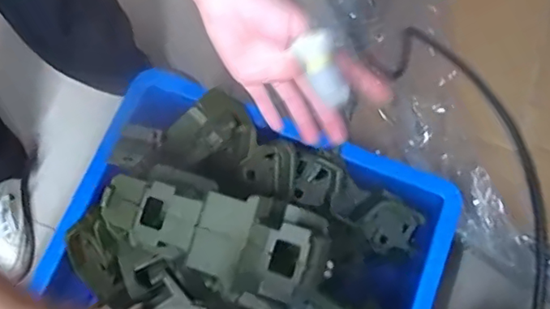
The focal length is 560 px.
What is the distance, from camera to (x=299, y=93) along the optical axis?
0.438 meters

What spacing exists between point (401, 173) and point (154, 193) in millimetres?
286

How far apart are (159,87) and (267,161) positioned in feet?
0.610

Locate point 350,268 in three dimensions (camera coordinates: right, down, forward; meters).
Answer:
(0.079, 0.118, 0.587)

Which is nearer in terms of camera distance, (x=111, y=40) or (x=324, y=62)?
(x=324, y=62)

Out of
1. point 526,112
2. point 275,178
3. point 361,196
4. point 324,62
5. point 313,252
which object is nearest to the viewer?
point 324,62

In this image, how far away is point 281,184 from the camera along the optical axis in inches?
22.03

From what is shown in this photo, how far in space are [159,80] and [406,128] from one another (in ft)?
1.184

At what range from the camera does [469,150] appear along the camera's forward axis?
781 mm

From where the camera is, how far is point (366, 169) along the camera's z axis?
24.70 inches

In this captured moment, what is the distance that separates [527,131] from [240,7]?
610 mm

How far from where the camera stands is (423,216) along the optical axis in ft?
2.030

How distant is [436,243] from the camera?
1.977 ft

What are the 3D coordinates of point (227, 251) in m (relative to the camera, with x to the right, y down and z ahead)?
(-0.037, 0.076, 0.442)

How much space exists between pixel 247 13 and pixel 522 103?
0.589 m

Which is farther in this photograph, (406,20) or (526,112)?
(406,20)

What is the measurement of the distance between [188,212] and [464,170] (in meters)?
0.434

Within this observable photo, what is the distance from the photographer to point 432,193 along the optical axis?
2.008ft

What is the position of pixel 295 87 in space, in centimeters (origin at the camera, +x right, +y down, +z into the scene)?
(1.6, -5.2, 43.7)

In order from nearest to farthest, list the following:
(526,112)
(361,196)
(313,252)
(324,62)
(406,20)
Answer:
(324,62) < (313,252) < (361,196) < (526,112) < (406,20)

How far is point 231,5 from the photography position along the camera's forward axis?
381mm

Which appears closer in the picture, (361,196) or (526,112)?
(361,196)

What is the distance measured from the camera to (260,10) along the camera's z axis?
1.239ft
